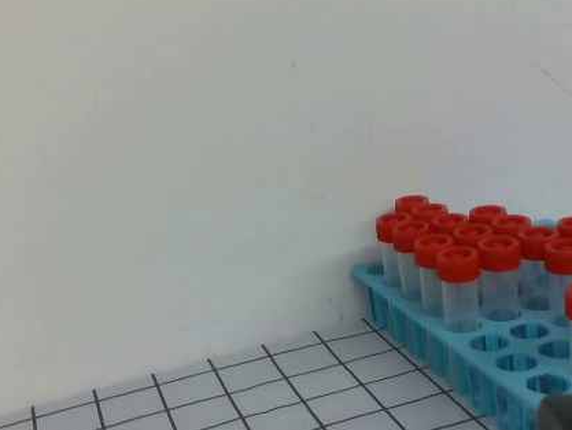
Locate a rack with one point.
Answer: [524, 342]
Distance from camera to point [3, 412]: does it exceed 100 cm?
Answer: No.
